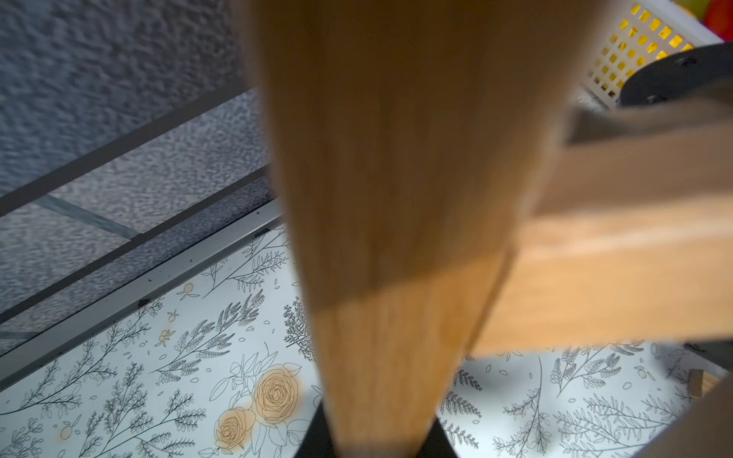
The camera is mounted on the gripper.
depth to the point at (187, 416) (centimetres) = 21.5
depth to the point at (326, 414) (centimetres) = 6.8
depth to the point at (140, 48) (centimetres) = 14.1
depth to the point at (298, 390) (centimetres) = 21.8
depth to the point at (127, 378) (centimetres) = 22.6
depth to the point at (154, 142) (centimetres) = 18.3
